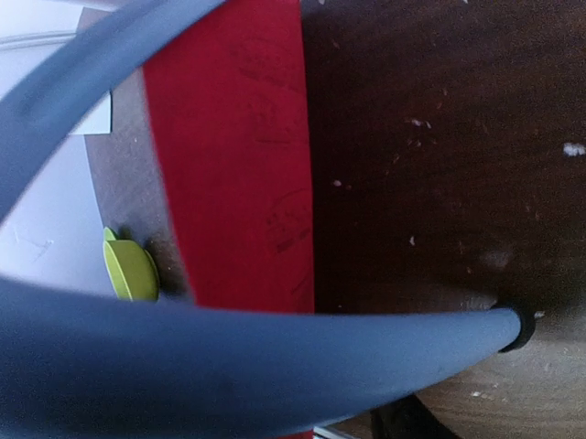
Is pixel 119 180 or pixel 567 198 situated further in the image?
pixel 119 180

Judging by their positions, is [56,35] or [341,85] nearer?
[341,85]

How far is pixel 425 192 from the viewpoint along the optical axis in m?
0.119

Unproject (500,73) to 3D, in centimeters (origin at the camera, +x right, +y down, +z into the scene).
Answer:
(7.1, -5.0, 8.5)

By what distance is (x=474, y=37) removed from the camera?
0.086 metres

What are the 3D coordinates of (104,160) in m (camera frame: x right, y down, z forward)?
(-0.330, -0.098, 0.456)

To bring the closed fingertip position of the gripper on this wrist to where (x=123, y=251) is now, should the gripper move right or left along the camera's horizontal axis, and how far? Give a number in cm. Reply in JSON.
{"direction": "left", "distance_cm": 21.4}

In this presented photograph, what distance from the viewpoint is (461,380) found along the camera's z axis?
0.124 metres

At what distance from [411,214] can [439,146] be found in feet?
0.103

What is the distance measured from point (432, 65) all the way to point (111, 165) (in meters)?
0.479

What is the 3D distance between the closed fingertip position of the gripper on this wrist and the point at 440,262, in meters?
0.075

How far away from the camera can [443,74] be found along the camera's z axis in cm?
9.9

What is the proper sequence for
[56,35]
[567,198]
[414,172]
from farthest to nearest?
[56,35], [414,172], [567,198]

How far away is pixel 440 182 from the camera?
113 millimetres

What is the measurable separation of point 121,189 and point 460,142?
1.471ft

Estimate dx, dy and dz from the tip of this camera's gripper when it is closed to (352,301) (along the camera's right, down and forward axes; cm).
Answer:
(2.8, -1.0, 6.9)

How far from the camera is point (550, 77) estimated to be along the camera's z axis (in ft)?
0.238

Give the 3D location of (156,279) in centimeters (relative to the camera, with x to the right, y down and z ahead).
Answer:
(-17.9, 7.8, 36.1)

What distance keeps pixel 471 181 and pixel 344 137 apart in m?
0.060

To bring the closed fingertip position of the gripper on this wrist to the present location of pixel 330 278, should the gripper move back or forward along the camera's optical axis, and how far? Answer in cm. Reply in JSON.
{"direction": "forward", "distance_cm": 7.6}

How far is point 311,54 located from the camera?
0.447 ft

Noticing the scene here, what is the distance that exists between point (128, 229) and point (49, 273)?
33.8 centimetres

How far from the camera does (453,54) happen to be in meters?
0.094

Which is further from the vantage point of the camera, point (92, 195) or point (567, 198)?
point (92, 195)

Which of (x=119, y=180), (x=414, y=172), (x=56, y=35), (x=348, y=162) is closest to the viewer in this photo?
(x=414, y=172)

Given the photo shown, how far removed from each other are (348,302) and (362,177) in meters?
0.069

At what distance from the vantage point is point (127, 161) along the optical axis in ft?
1.176
